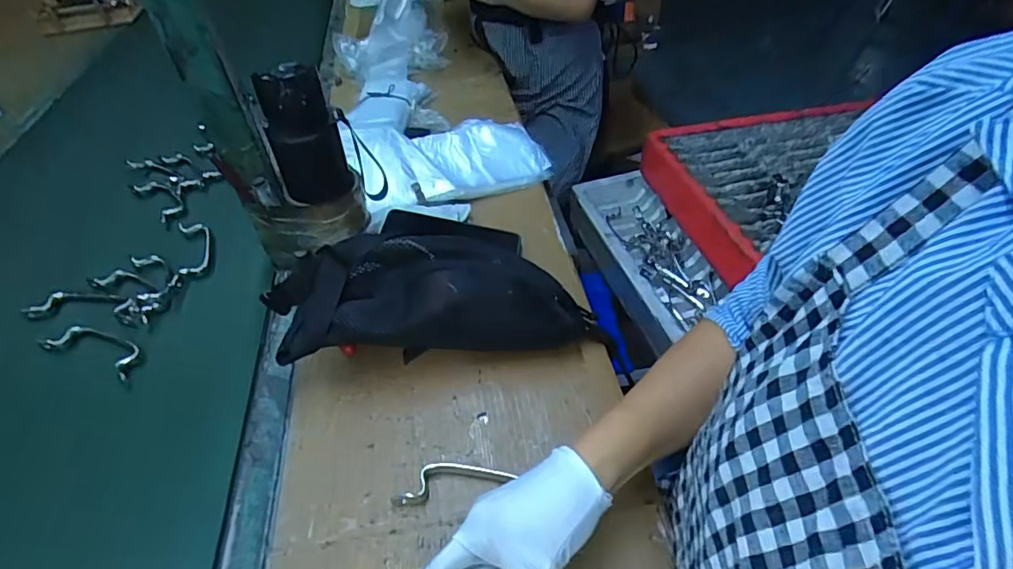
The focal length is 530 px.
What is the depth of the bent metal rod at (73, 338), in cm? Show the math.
Endpoints: (39, 341), (129, 379)
Real size: about 10.4 cm
Apparent size = sqrt((129 - 39)^2 + (379 - 341)^2) = 98 px
Distance from the camera = focal length * real size / apparent size = 530 * 10.4 / 98 = 56.2 cm
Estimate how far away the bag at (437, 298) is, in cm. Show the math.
Endpoints: (275, 359), (603, 330)
Real size: about 33.7 cm
Apparent size = sqrt((603 - 275)^2 + (359 - 330)^2) = 329 px
Distance from the camera = focal length * real size / apparent size = 530 * 33.7 / 329 = 54.3 cm
